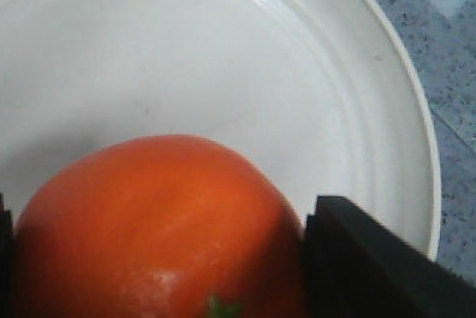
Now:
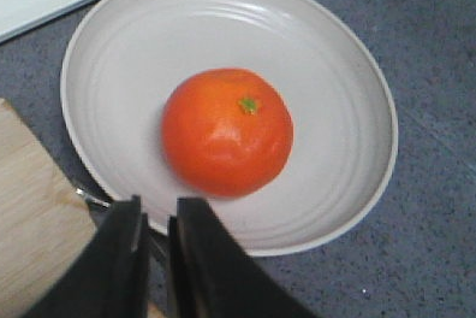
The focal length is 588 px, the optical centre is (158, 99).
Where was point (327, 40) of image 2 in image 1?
[329, 7]
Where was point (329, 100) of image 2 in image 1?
[327, 108]
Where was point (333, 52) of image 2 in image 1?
[338, 28]
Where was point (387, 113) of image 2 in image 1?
[421, 148]
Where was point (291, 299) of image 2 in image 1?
on the gripper
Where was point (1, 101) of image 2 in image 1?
out of view
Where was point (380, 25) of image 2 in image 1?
out of view
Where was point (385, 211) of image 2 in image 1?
hidden
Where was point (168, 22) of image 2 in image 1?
out of view
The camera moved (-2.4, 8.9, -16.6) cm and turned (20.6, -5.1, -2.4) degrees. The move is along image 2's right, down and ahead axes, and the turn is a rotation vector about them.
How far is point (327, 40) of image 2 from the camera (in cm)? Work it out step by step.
In image 1: (329, 7)
Lens distortion: small
Corrected for the turn = (329, 7) rotated by (-20.6, 5.1, 2.4) degrees = (390, 230)
Shift in y = 230 - 40 = 190 px
Pixels from centre = 230 - 99 = 131 px
Depth = (focal length * move down - pixels from centre * move ahead) / shift = (588 * 8.9 - 131 * (-16.6)) / 190 = (5233.2 - (-2174.6)) / 190 = 7407.8 / 190 = 39.0 cm
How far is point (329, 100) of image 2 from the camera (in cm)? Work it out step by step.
In image 1: (327, 108)
Lens distortion: small
Corrected for the turn = (327, 108) rotated by (-20.6, 5.1, 2.4) degrees = (396, 344)
Shift in y = 344 - 100 = 244 px
Pixels from centre = 344 - 99 = 245 px
Depth = (focal length * move down - pixels from centre * move ahead) / shift = (588 * 8.9 - 245 * (-16.6)) / 244 = (5233.2 - (-4067)) / 244 = 9300.2 / 244 = 38.1 cm
